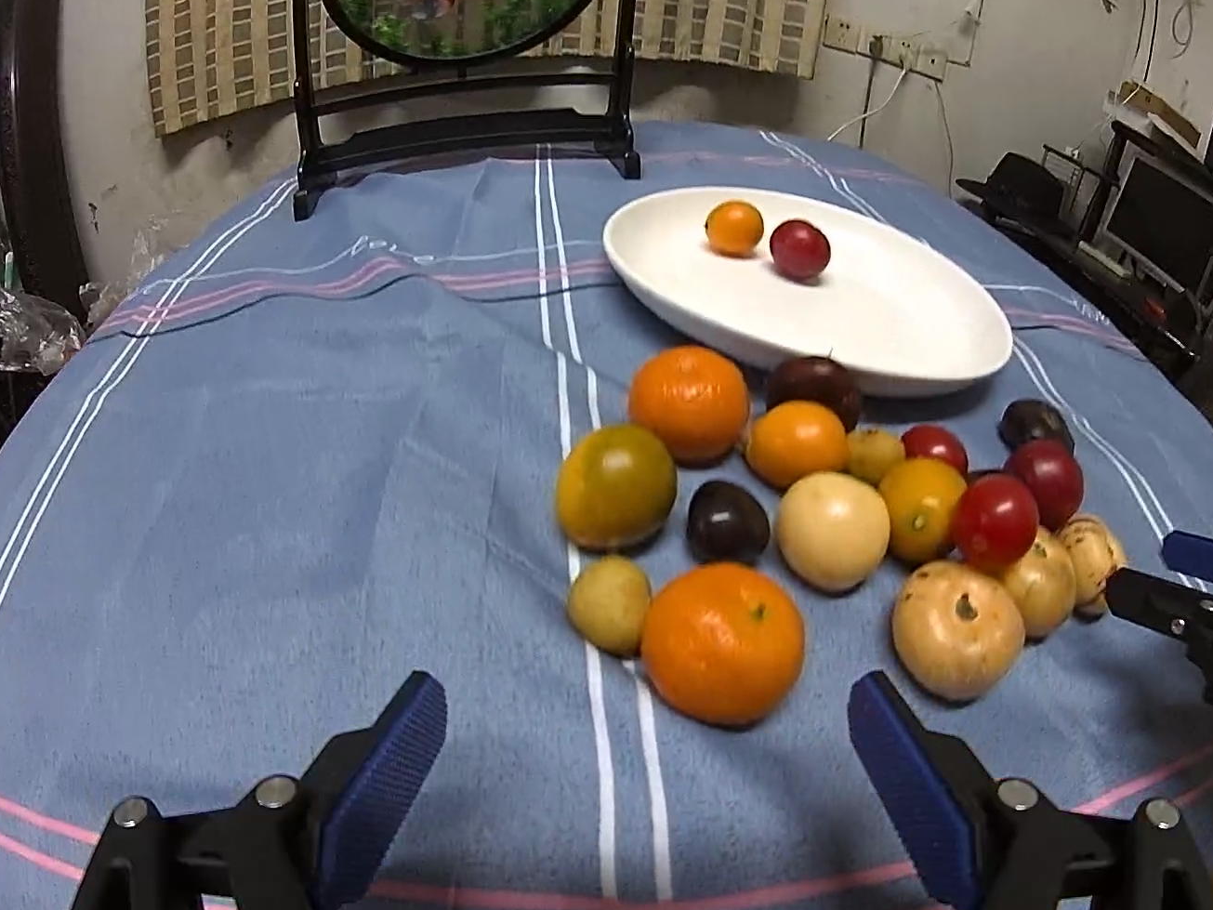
Q: Looking at a see-through print of this image from the printed side, is the red fruit at <1045, 465> to the right or left of the small round orange fruit at <725, 637>?
A: right
Q: Sweeping a ruler's edge bottom-to-top across the picture, which object does it meet first, the small round orange fruit at <725, 637> or the red fruit at <1045, 465>?
A: the small round orange fruit
Q: To guide a person at the camera from the red fruit at <1045, 465> to the small round orange fruit at <725, 637>, do I say go right or left?
A: left
